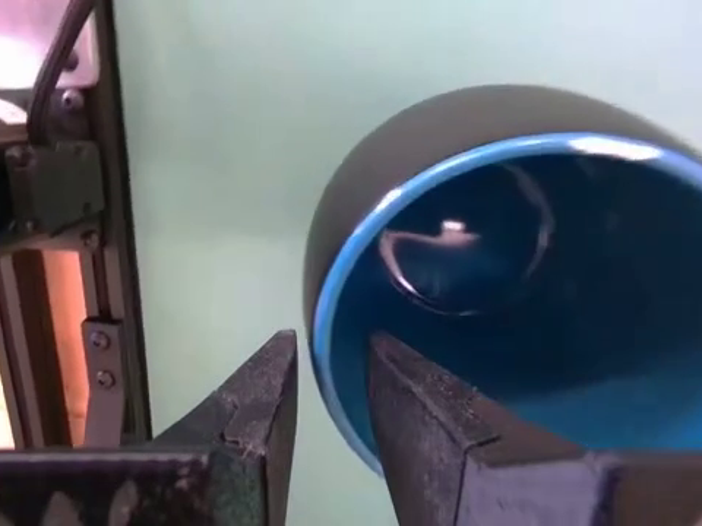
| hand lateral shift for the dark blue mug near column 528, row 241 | 7cm to the right |
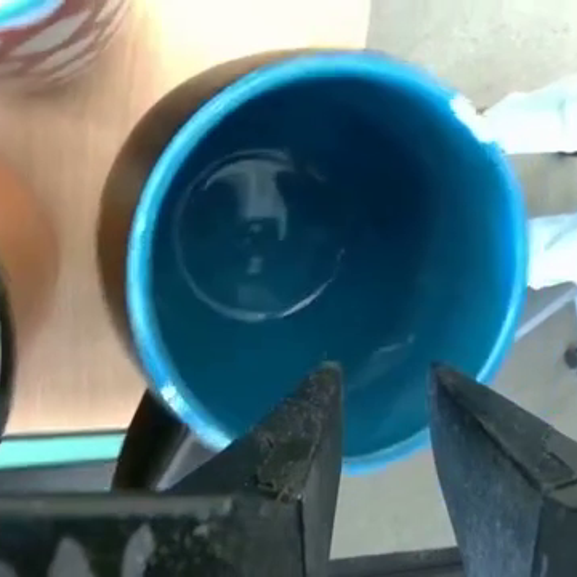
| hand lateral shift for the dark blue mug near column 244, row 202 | 4cm to the left |
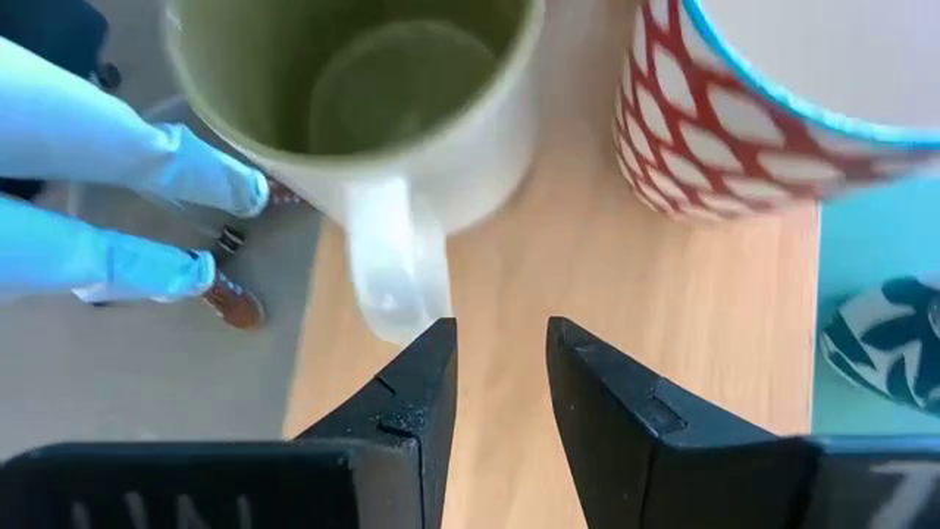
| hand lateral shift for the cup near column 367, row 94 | 5cm to the left |
